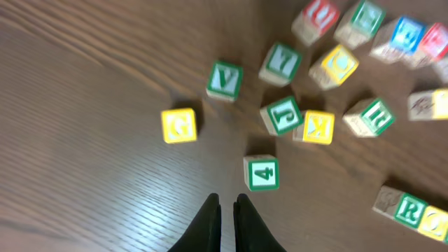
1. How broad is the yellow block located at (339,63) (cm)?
Around 3.1cm across.
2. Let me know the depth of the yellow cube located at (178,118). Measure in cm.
Its depth is about 21.7cm.
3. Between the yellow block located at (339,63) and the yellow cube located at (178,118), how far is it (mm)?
That's roughly 171mm.
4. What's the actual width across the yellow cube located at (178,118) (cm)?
Somewhere near 3.1cm.
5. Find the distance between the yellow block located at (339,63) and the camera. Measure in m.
0.229m from the camera.
